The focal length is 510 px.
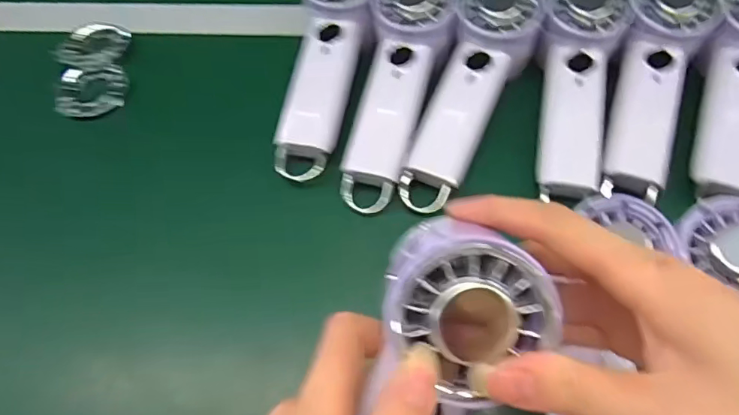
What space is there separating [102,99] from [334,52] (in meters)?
0.208

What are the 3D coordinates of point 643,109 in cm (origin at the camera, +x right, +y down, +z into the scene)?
(20.0, -7.1, 35.9)

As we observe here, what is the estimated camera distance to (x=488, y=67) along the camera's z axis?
38.2 cm

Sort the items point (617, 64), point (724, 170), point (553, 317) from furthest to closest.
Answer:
point (617, 64) → point (724, 170) → point (553, 317)

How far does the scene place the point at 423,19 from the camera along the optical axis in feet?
1.252

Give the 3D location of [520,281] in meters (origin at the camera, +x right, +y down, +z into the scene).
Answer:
(0.054, 0.026, 0.181)

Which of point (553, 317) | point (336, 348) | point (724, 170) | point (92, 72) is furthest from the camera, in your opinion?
point (92, 72)

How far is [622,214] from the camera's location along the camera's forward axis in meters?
0.290

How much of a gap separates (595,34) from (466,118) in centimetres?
11.5

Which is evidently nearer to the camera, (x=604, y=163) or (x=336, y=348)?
(x=336, y=348)

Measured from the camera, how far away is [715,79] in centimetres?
36.3

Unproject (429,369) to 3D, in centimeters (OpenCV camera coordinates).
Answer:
(2.1, 5.7, 18.2)

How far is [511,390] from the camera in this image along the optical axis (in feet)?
0.581

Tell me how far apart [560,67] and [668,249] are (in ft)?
0.530

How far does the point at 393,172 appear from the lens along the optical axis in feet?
1.191

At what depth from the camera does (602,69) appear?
0.370 metres

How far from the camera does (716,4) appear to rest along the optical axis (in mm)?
358

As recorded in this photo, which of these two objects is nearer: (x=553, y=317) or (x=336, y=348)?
(x=553, y=317)

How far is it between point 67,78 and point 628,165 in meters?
0.458

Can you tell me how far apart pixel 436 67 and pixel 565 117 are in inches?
4.22

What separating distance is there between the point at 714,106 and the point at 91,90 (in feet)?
1.641

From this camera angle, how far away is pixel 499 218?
205 mm

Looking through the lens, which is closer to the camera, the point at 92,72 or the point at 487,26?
the point at 487,26
